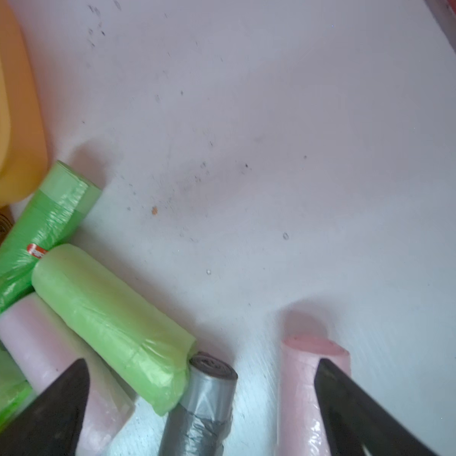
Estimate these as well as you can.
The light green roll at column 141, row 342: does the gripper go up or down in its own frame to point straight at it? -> Down
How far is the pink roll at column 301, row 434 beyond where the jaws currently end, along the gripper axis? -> 0.041m
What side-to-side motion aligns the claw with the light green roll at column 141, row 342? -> 0.048m to the left
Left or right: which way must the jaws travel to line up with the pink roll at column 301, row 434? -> Right
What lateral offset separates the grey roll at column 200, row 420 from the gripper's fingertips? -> 0.002m to the left
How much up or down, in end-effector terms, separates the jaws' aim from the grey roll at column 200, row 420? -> 0.121m down
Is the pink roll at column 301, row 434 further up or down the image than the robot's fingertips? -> Down
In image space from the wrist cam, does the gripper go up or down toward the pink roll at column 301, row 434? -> Down
